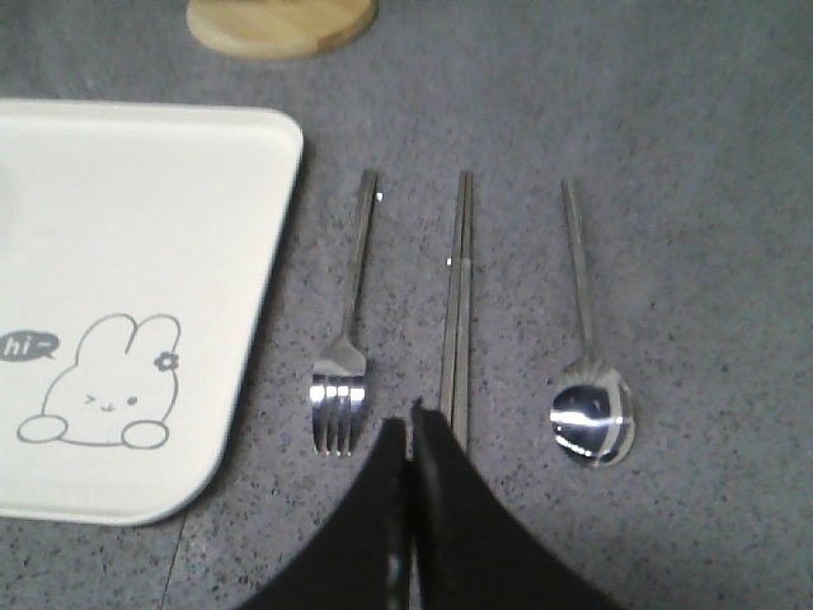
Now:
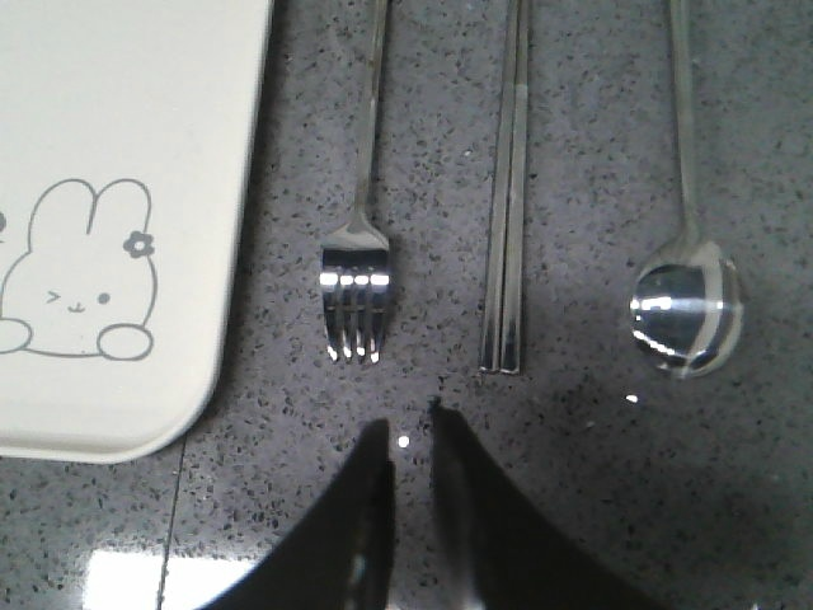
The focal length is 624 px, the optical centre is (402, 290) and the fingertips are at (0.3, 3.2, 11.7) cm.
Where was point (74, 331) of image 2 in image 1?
[103, 425]
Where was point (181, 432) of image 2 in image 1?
[184, 504]
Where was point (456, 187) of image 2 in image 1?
[418, 326]
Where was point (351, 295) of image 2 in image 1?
[333, 398]
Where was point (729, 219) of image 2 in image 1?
[621, 352]
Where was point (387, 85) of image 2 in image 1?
[368, 258]
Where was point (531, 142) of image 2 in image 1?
[473, 298]
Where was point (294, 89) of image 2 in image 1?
[298, 259]
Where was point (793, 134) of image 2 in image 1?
[662, 297]
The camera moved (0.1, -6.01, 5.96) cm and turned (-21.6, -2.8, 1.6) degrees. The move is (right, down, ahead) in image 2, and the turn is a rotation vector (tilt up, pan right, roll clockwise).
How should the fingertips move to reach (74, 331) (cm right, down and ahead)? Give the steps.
Same point in image 1: (103, 425)
Lens distortion: small
Corrected for the turn = (103, 425) rotated by (21.6, 2.8, -1.6) degrees = (144, 194)
Parallax in y = 194 - 331 = -137 px
Pixels from centre = 194 - 290 = -96 px
Depth = (focal length * move down - pixels from centre * move ahead) / parallax = (624 * (-6.01) - (-96) * 5.96) / (-137) = (-3750.24 - (-572.16)) / (-137) = -3178.08 / (-137) = 23.2 cm
Right of the camera = (x - centre x) * depth / focal length = (74 - 402) * 23.2 / 624 = -12.2 cm
Down from the camera = (y - centre y) * depth / focal length = (331 - 290) * 23.2 / 624 = 1.5 cm
Offset = (right, down, depth) - fingertips = (-12.2, 1.5, 23.2) - (0.3, 3.2, 11.7) = (-12.5, -1.7, 11.5) cm
Would the fingertips close on that exact spot? no
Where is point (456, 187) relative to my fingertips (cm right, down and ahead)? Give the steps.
Same point in image 1: (418, 326)
Lens distortion: small
Corrected for the turn = (418, 326) rotated by (21.6, 2.8, -1.6) degrees = (448, 82)
Parallax in y = 82 - 187 = -105 px
Pixels from centre = 82 - 290 = -208 px
Depth = (focal length * move down - pixels from centre * move ahead) / parallax = (624 * (-6.01) - (-208) * 5.96) / (-105) = (-3750.24 - (-1239.68)) / (-105) = -2510.56 / (-105) = 23.9 cm
Right of the camera = (x - centre x) * depth / focal length = (456 - 402) * 23.9 / 624 = 2.1 cm
Down from the camera = (y - centre y) * depth / focal length = (187 - 290) * 23.9 / 624 = -3.9 cm
Offset = (right, down, depth) - fingertips = (2.1, -3.9, 23.9) - (0.3, 3.2, 11.7) = (1.8, -7.1, 12.2) cm
Would the fingertips close on that exact spot? no
